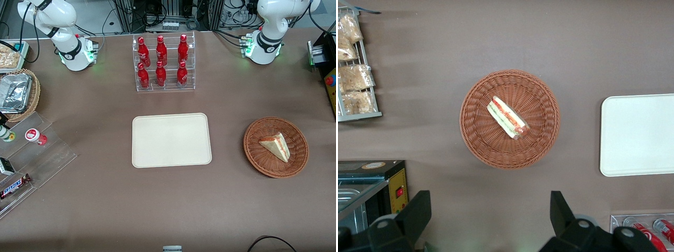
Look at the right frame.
Q1. What's the as-the-crow-flies distance from the wicker basket seen at (475, 137) to the tray seen at (637, 135)?
A1. 0.501 meters.

Q2. Need the farther of the surface at (473, 140) and the surface at (428, 201) from the camera.
A2. The surface at (473, 140).

Q3. Please verify whether the lens is less than 1.4 meters from the tray seen at (637, 135). (Y/N)
A3. Y.

Q4. What's the straight distance from the surface at (465, 144) over to the surface at (473, 140)?
A4. 0.047 meters.

Q5. what depth is the wicker basket seen at (475, 137) at
A5. 0.593 meters.

